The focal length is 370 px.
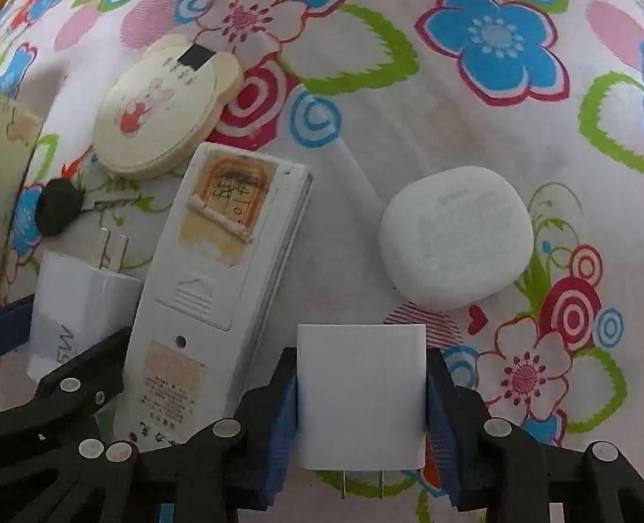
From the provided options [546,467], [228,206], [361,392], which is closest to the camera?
[546,467]

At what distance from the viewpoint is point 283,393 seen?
0.09 meters

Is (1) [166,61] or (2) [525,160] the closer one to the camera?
(2) [525,160]

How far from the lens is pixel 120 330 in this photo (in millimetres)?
125

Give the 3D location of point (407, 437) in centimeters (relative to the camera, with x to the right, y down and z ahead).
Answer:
(2.4, 5.1, 9.6)

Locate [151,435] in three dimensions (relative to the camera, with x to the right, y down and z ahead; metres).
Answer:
(-0.063, 0.062, 0.111)

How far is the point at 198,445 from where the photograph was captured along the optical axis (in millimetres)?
69

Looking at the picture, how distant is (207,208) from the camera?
0.392 feet

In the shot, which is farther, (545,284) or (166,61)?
(166,61)

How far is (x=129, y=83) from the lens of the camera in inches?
6.04

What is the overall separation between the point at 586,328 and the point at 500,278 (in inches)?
2.00

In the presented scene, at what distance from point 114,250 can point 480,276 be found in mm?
150

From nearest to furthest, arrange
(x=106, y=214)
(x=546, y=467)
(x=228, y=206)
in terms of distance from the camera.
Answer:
(x=546, y=467) → (x=228, y=206) → (x=106, y=214)

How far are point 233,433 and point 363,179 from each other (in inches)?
3.93

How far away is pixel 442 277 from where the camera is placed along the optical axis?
0.11 metres

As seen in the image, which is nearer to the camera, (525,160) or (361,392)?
(361,392)

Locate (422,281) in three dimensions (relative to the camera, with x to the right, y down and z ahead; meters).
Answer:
(0.032, 0.006, 0.114)

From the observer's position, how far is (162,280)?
0.12m

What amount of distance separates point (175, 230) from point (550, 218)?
142 millimetres

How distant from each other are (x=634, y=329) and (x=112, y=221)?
0.24 m

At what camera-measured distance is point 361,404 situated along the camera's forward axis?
0.10 metres

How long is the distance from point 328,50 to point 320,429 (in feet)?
0.51

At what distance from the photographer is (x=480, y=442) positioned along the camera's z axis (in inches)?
2.63
